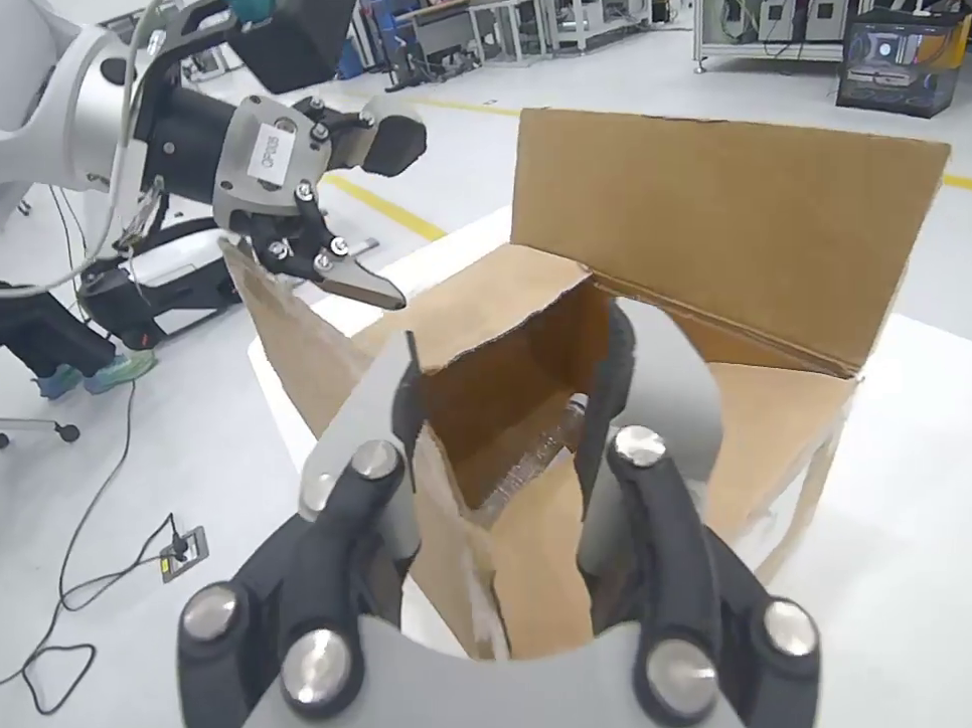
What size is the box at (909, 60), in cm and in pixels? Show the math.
True size ≈ 51.4 cm
Edges: (844, 52), (959, 67)
Size in the image = √((959 − 844)² + (67 − 52)²) = 116 px
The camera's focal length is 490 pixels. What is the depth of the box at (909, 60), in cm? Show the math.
Depth = focal length × true size / size in the image = 490 × 51.4 / 116 = 217.1 cm
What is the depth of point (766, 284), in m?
0.294
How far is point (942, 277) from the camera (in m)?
1.364
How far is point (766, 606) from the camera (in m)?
0.067
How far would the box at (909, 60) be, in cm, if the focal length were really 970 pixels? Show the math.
Depth = focal length × true size / size in the image = 970 × 51.4 / 116 = 429.8 cm
